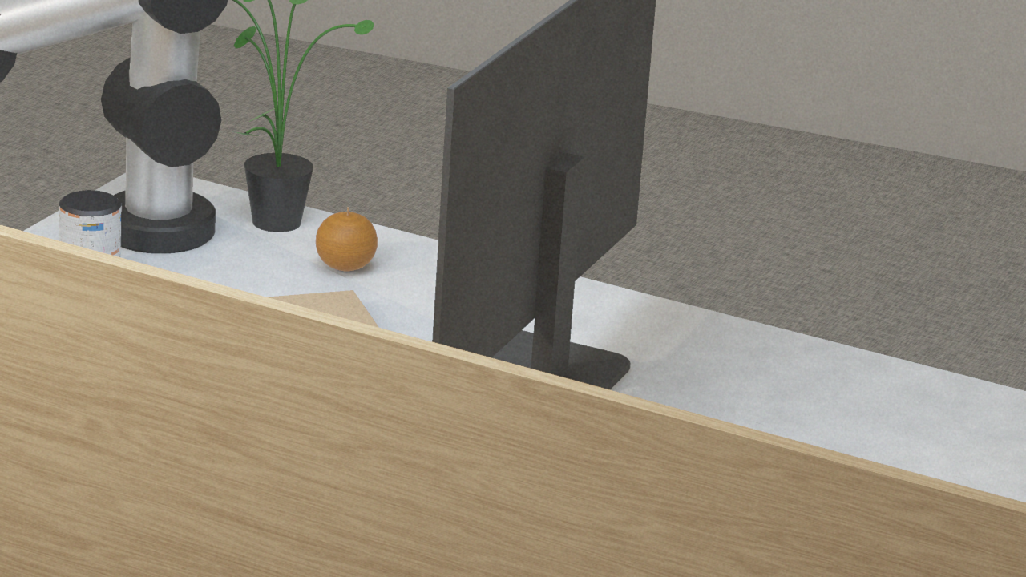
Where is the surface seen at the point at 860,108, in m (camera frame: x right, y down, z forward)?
(0.733, -0.380, 6.782)

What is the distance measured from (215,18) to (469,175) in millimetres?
654

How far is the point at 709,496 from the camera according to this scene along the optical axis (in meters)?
2.99

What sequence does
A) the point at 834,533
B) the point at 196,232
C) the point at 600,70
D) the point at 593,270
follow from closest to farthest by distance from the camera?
the point at 834,533
the point at 600,70
the point at 196,232
the point at 593,270

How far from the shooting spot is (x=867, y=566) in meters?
2.94

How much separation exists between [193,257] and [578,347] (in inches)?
20.57

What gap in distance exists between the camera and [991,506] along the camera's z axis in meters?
2.86

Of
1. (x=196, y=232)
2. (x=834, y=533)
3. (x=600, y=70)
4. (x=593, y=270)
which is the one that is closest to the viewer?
(x=834, y=533)

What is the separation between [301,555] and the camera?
323.1 centimetres

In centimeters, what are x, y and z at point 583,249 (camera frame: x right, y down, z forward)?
(8.3, -4.6, 377.6)

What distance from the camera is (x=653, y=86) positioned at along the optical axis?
272.42 inches

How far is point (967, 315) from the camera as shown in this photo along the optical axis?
6017mm

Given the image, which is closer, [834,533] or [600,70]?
[834,533]

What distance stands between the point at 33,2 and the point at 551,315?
0.77 m

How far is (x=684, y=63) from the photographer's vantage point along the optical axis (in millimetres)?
6876

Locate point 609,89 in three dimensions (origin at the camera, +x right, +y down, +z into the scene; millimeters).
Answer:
(112, -231, 3736)

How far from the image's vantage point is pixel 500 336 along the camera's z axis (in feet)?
11.73

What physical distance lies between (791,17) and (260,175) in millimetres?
2888

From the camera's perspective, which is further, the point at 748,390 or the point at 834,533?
the point at 748,390

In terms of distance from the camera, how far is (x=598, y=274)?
6.08m

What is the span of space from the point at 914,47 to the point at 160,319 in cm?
371.9

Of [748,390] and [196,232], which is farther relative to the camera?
[196,232]

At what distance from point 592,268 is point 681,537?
122.00 inches
